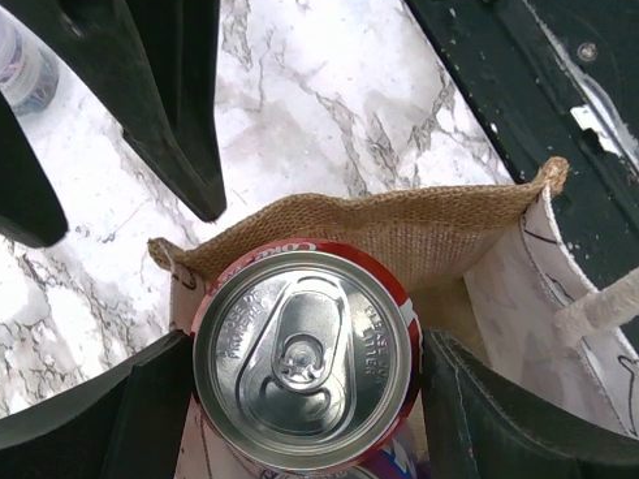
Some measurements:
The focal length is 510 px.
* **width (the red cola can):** 5.6cm.
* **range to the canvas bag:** 23.4cm.
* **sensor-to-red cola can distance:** 12.6cm.
